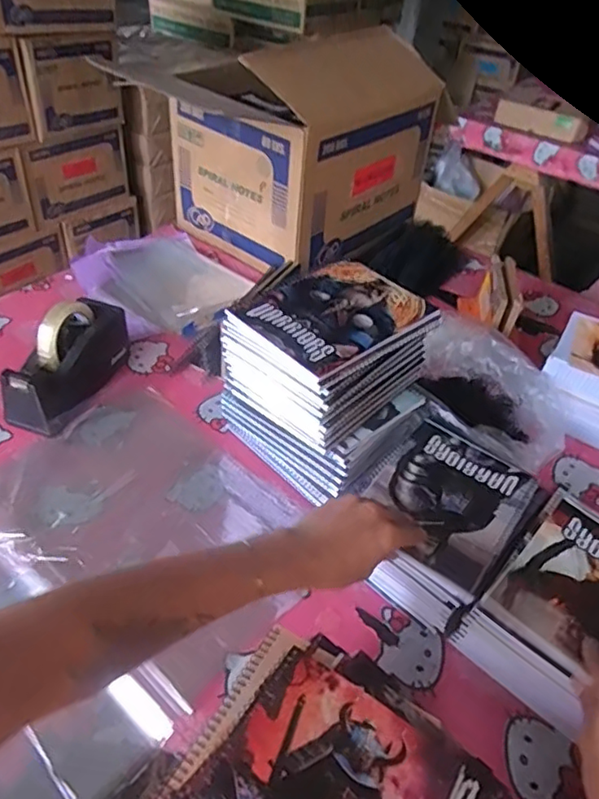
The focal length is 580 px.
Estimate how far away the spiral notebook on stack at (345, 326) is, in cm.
66.3
